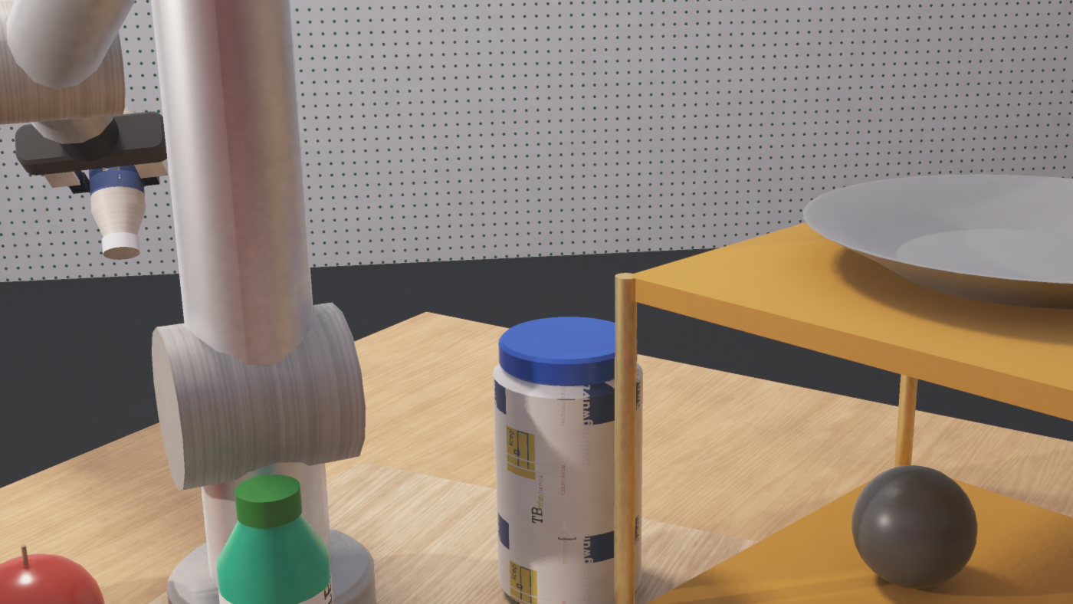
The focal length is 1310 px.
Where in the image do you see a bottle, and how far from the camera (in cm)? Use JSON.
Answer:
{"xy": [273, 548], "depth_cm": 59.9}

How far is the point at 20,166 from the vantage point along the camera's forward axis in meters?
3.870

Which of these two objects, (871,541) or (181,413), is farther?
(871,541)

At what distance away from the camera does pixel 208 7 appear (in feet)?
1.952

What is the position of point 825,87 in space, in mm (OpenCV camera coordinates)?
(903, -670, 4102)

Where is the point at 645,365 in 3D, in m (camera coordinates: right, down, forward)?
(0.092, 0.054, 1.110)

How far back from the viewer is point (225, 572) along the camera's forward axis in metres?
0.603

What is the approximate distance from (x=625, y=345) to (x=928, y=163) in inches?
149.58

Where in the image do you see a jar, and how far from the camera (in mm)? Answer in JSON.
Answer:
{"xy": [559, 461], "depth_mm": 689}

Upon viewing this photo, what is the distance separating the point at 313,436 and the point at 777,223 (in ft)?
12.073

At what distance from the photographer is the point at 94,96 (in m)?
0.902

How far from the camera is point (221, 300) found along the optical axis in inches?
24.94

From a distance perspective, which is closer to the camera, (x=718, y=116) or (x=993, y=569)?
(x=993, y=569)

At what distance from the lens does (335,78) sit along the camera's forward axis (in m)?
3.908

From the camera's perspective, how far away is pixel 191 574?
70.3 cm

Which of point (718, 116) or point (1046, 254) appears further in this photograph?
point (718, 116)

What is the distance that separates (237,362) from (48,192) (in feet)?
11.585

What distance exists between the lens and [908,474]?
2.324 feet

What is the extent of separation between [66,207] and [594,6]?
1693 millimetres
